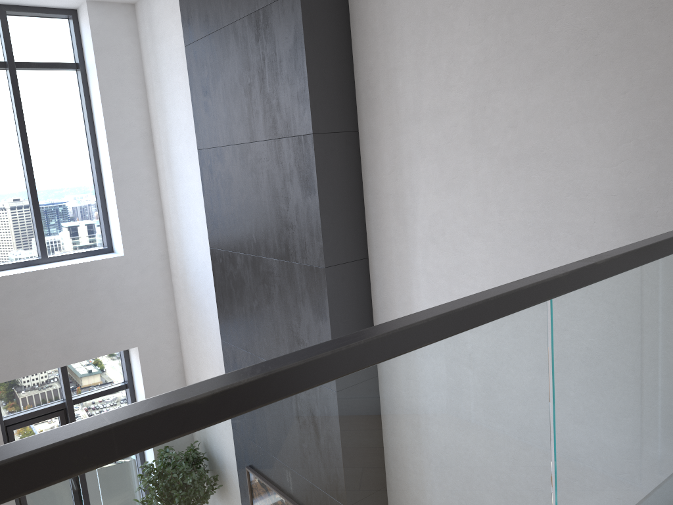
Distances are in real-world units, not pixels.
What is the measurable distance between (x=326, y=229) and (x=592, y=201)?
1.43 meters

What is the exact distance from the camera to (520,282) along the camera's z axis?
1.27 metres

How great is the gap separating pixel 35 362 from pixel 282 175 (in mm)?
3464

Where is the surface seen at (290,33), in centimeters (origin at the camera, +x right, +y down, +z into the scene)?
(-25, -118, 313)

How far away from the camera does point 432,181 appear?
9.59 feet

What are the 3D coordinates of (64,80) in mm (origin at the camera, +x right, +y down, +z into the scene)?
(-2688, -1696, 5750)

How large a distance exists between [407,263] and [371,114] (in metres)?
0.84

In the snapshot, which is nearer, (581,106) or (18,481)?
(18,481)

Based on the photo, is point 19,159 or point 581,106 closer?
point 581,106

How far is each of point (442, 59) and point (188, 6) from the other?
2.16 m

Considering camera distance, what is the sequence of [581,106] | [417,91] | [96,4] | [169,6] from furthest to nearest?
[96,4], [169,6], [417,91], [581,106]

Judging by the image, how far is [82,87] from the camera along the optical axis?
576 cm

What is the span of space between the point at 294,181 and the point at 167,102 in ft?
8.72

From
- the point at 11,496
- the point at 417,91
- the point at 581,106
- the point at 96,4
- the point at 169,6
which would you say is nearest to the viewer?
the point at 11,496

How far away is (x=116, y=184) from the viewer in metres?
5.69

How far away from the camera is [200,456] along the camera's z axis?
83 centimetres

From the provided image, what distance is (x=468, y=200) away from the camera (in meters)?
2.76

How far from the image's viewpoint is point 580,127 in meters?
2.26

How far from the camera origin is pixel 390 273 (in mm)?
3300

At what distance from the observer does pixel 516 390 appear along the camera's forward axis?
128 cm

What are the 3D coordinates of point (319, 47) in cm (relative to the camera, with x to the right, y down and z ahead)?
(-9, -109, 311)

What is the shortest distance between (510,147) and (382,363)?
177 cm

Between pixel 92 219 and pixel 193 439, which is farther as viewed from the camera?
pixel 92 219
